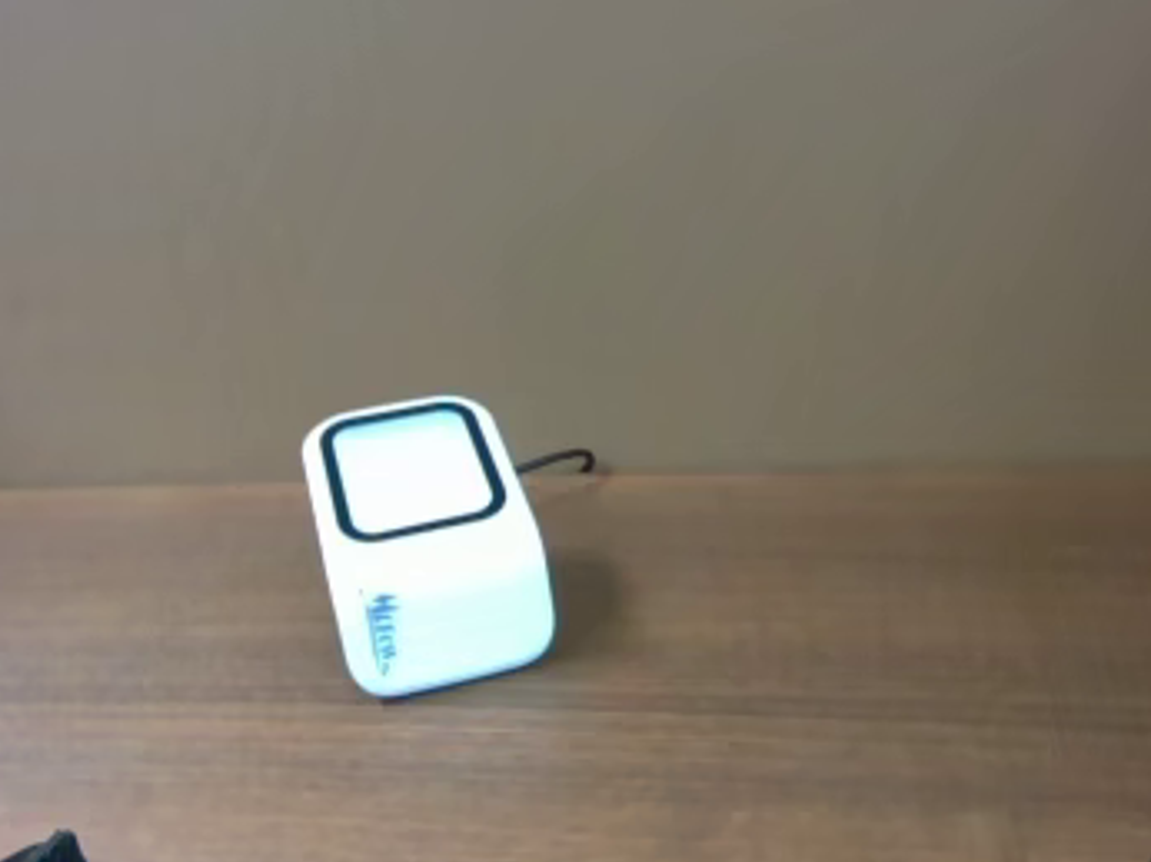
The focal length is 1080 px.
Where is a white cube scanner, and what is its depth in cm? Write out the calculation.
Pixel: (434, 554)
Endpoints: (323, 564), (532, 522)
Apparent size = √((532 − 323)² + (564 − 522)²) = 213 px
Physical size ≈ 8.6 cm
Distance = focal length × physical size / apparent size = 1080 × 8.6 / 213 = 43.6 cm
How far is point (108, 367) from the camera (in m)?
0.659
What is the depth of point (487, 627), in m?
0.448
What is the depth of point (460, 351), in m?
0.624
